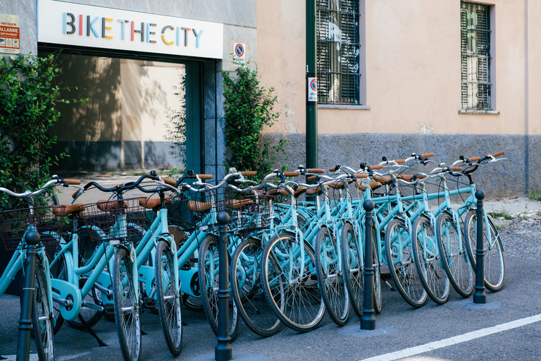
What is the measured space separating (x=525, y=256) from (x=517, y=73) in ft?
20.5

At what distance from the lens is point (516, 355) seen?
13.7 feet

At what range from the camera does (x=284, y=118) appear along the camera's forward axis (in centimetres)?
941

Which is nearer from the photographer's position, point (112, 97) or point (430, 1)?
point (112, 97)

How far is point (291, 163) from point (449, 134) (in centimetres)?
375

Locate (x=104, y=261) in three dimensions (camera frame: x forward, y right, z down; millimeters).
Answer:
(4285, -1143, 556)

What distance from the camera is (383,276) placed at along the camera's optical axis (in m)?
6.43

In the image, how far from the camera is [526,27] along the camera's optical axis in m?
12.9

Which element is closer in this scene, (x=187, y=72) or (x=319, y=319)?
(x=319, y=319)

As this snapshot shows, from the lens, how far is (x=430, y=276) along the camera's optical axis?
5.68 m

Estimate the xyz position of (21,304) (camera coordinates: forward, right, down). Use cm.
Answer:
(354, -142, 71)

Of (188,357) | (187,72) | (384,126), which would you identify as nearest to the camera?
(188,357)

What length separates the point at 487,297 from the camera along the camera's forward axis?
19.0 ft

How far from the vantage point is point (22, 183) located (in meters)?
6.80

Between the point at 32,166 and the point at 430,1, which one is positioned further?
the point at 430,1

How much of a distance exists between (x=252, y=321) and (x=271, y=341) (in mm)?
200

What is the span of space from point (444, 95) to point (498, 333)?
7565mm

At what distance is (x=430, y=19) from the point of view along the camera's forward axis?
36.9ft

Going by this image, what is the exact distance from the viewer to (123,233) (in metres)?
4.19

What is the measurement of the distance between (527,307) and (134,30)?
542 centimetres

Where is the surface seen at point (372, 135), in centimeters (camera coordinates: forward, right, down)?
(1046, 172, -75)

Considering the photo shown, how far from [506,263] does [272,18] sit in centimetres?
473

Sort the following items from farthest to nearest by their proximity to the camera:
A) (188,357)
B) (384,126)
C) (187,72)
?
(384,126) → (187,72) → (188,357)
